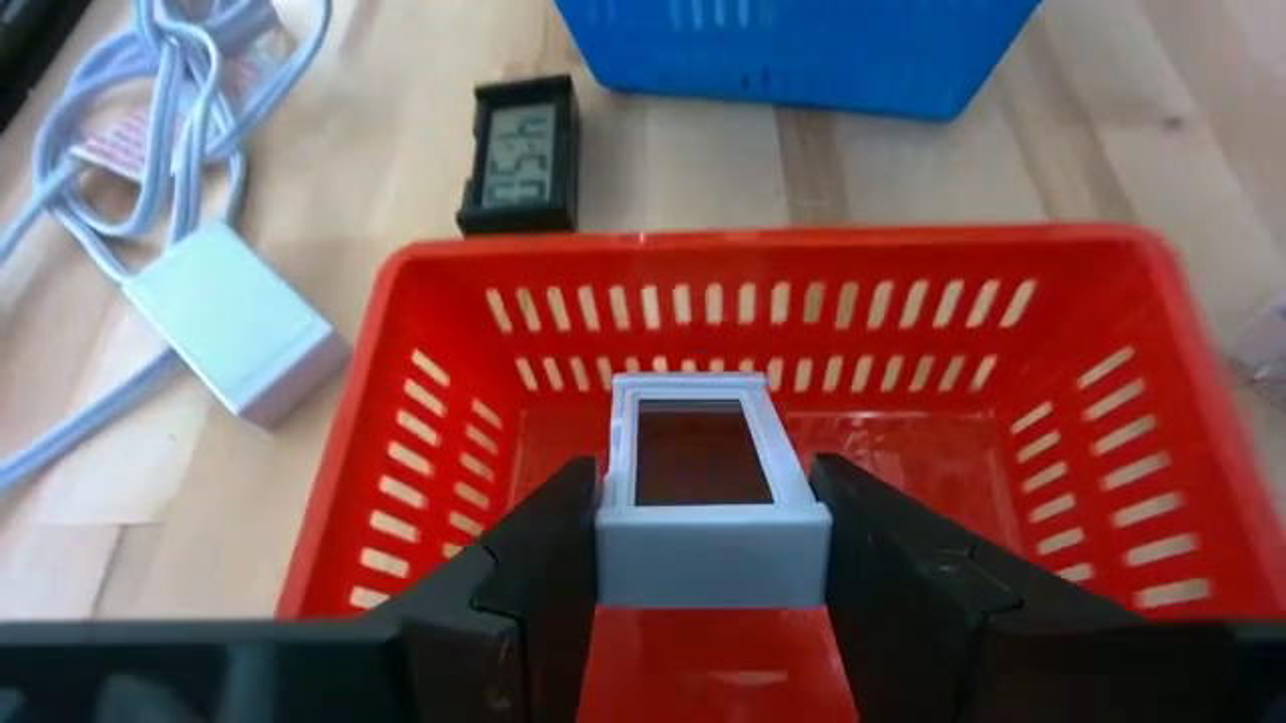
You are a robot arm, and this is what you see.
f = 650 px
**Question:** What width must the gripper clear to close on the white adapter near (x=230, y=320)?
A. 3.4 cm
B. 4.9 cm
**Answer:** A

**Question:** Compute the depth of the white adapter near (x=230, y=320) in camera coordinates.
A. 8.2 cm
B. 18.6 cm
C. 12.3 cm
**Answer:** B

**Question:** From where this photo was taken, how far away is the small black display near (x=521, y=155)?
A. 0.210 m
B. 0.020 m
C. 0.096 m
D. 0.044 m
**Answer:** A

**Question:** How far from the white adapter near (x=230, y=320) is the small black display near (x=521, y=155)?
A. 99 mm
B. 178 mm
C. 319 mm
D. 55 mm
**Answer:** A

